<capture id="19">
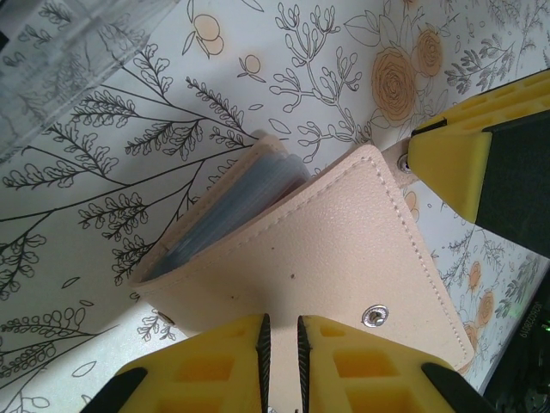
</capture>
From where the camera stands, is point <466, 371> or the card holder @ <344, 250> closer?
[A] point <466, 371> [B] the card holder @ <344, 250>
B

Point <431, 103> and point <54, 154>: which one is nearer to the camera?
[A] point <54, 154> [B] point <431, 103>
A

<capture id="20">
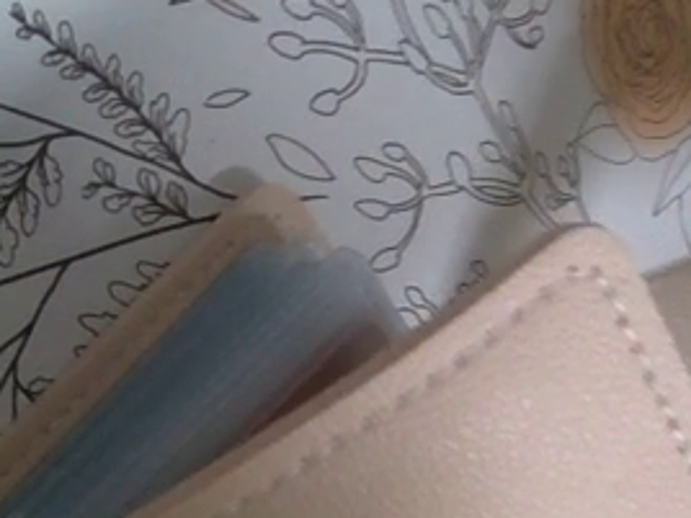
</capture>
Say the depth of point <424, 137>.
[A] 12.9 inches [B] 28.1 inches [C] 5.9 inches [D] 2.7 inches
C

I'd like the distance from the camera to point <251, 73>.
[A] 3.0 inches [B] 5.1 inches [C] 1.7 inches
B

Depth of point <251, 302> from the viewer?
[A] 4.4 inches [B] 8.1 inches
A

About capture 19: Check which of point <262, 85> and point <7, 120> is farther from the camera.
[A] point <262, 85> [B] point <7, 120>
A

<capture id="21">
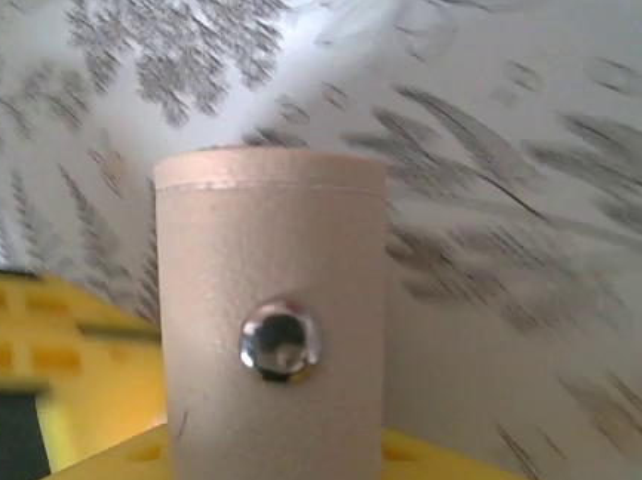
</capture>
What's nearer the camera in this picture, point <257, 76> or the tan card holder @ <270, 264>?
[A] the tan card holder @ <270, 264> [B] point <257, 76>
A

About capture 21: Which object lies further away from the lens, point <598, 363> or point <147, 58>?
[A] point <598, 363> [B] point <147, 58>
B

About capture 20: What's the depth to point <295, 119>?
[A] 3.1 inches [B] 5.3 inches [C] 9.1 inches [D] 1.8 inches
B

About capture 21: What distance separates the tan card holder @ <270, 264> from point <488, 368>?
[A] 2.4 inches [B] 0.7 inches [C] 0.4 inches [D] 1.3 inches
A

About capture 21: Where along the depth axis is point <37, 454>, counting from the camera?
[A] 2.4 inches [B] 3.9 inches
B

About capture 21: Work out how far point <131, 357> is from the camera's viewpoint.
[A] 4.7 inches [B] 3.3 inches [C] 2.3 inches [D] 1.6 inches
A

